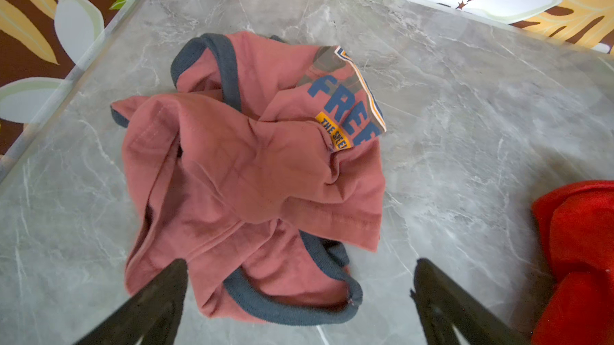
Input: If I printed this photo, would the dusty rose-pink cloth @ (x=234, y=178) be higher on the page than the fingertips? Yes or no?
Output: Yes.
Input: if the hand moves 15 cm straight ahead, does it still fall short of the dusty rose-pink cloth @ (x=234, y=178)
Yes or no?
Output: No.
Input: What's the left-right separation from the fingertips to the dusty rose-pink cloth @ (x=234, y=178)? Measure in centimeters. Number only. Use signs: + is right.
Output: -5.0
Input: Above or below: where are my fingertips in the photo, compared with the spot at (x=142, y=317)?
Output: Above.
